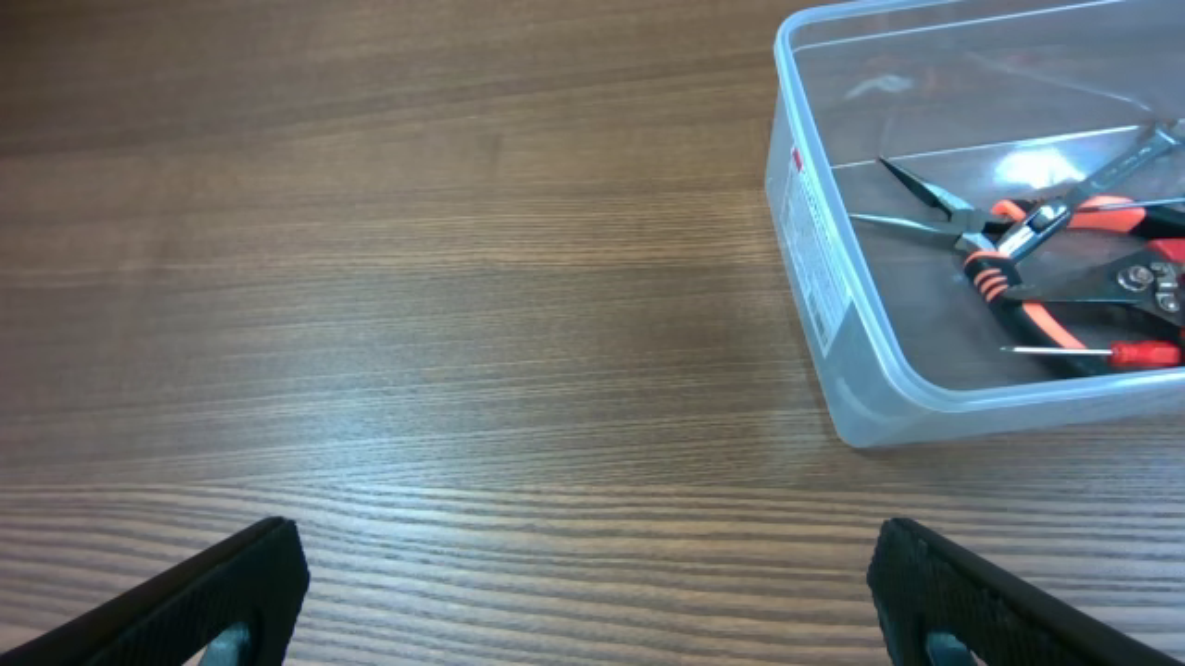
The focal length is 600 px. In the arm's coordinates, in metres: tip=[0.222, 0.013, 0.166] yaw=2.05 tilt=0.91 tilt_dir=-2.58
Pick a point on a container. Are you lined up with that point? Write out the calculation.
Container: pixel (997, 91)
Spot straight below the gripper: (631, 594)
Error right in the image ≈ 0.194 m
Error up in the image ≈ 0.239 m
Image right, in the arm's axes = (cos(yaw), sin(yaw)) = (cos(2.05), sin(2.05)) = (-0.461, 0.887)
Image up, in the arm's axes = (-sin(yaw), cos(yaw)) = (-0.887, -0.461)
Move = error right × image right + error up × image up = 0.194 × (-0.461, 0.887) + 0.239 × (-0.887, -0.461) = (-0.301, 0.062) m
Goal = tip + move = (0.222, 0.013) + (-0.301, 0.062) = (-0.079, 0.075) m
Length of the move = √((-0.301)² + 0.062²) = 0.307 m
Lined up (within 0.02 m)? 0.307 ≥ 0.02, so no
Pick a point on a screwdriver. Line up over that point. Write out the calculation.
Screwdriver: pixel (1134, 354)
Spot straight below the gripper: (631, 594)
Error right in the image ≈ 0.225 m
Error up in the image ≈ 0.098 m
Image right, in the arm's axes = (cos(yaw), sin(yaw)) = (cos(2.05), sin(2.05)) = (-0.461, 0.887)
Image up, in the arm's axes = (-sin(yaw), cos(yaw)) = (-0.887, -0.461)
Move = error right × image right + error up × image up = 0.225 × (-0.461, 0.887) + 0.098 × (-0.887, -0.461) = (-0.191, 0.154) m
Goal = tip + move = (0.222, 0.013) + (-0.191, 0.154) = (0.031, 0.167) m
Length of the move = √((-0.191)² + 0.154²) = 0.245 m
Lined up before moving (within 0.02 m)? 0.245 ≥ 0.02, so no
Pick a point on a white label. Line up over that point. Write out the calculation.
White label: pixel (811, 239)
Spot straight below the gripper: (631, 594)
Error right in the image ≈ 0.080 m
Error up in the image ≈ 0.135 m
Image right, in the arm's axes = (cos(yaw), sin(yaw)) = (cos(2.05), sin(2.05)) = (-0.461, 0.887)
Image up, in the arm's axes = (-sin(yaw), cos(yaw)) = (-0.887, -0.461)
Move = error right × image right + error up × image up = 0.080 × (-0.461, 0.887) + 0.135 × (-0.887, -0.461) = (-0.157, 0.009) m
Goal = tip + move = (0.222, 0.013) + (-0.157, 0.009) = (0.065, 0.022) m
Length of the move = √((-0.157)² + 0.009²) = 0.157 m
Lined up before moving (within 0.02 m)? 0.157 ≥ 0.02, so no
